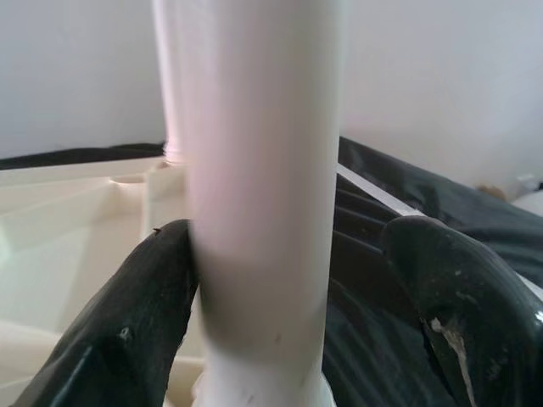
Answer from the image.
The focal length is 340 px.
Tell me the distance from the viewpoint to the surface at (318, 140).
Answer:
7.7 centimeters
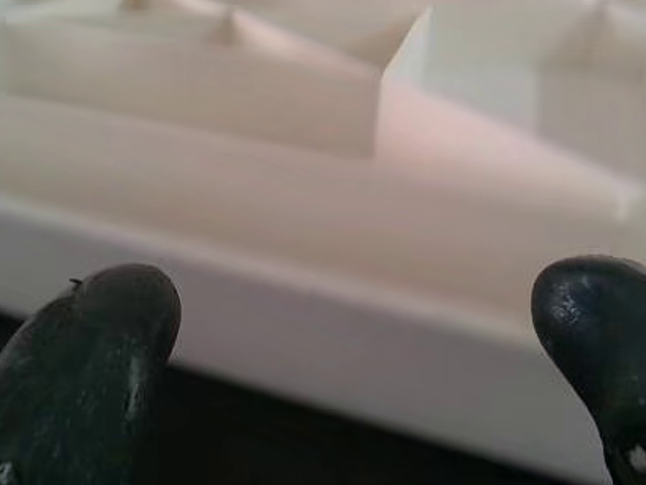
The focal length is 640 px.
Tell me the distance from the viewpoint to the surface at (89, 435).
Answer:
6.6 centimeters
